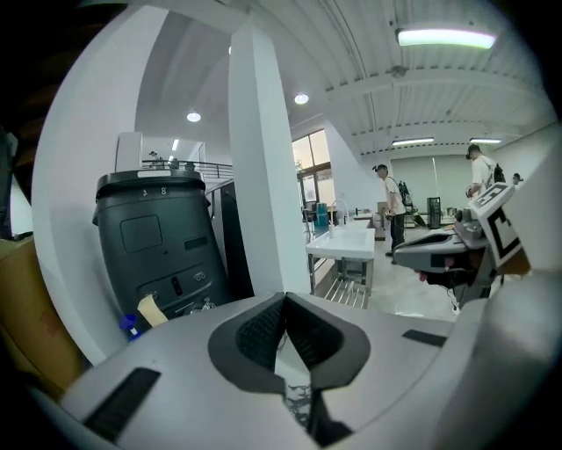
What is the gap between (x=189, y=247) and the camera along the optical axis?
21.02 inches

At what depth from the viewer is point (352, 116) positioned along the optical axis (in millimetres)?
2125

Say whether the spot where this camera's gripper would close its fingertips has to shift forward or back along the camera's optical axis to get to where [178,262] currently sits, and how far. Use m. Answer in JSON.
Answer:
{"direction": "forward", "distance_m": 0.375}

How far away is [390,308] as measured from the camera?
1028 millimetres

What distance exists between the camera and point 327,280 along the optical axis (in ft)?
4.596

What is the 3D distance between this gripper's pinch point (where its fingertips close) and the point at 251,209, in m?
0.501

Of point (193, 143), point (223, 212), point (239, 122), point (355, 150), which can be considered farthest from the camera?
point (193, 143)

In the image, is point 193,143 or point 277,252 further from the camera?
point 193,143

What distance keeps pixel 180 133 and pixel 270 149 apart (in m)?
5.731

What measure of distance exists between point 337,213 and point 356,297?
3.951 meters

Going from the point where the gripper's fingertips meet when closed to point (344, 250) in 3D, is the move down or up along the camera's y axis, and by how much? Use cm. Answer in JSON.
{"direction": "down", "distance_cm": 10.7}

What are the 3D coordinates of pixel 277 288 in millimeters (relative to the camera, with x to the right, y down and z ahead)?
(-23, 281, 562)

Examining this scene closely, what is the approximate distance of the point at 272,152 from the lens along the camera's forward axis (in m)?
0.499

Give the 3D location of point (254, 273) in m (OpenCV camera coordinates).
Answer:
(-0.146, 0.250, 0.665)

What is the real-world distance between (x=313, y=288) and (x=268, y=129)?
111.5 centimetres

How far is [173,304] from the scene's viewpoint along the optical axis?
43.3 centimetres

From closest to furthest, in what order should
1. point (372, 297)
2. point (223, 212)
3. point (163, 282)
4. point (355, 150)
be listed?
point (163, 282)
point (223, 212)
point (372, 297)
point (355, 150)

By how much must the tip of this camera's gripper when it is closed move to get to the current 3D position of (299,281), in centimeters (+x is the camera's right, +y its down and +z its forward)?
(8.2, 23.0, 53.3)

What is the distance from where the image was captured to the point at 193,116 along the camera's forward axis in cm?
329.7

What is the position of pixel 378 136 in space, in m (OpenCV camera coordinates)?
(2.488, -2.326, 2.611)

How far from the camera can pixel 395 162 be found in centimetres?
364.7

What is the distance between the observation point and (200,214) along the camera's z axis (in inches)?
23.94

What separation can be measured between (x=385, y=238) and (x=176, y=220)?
435.4cm

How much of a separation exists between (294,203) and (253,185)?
0.207 metres

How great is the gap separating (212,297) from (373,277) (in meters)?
2.072

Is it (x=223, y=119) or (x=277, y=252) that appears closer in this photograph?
(x=277, y=252)

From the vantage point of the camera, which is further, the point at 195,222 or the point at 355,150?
the point at 355,150
